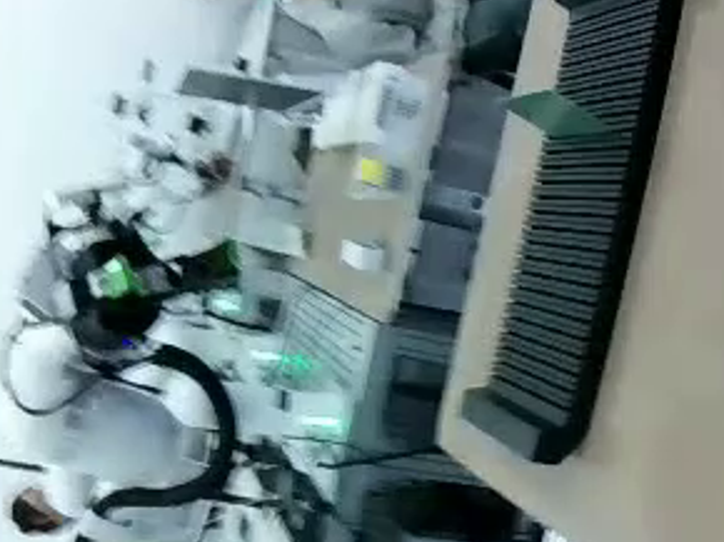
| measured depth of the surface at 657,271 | 2.4 ft |
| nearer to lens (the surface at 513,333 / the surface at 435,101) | the surface at 513,333 |
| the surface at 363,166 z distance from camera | 6.6 ft |
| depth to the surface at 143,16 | 16.4 ft |
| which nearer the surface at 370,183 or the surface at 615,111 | the surface at 615,111 |
